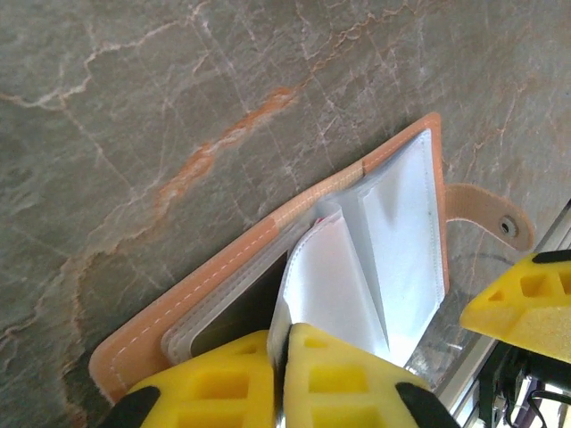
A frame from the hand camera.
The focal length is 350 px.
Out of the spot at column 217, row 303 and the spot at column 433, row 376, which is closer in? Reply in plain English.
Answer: Between the spot at column 433, row 376 and the spot at column 217, row 303, the nearer to the camera turns out to be the spot at column 217, row 303.
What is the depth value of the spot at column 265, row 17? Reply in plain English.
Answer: The camera is separated from the spot at column 265, row 17 by 9.6 cm.
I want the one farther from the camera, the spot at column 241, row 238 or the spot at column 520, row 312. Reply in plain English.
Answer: Of the spot at column 241, row 238 and the spot at column 520, row 312, the more remote from the camera is the spot at column 520, row 312.
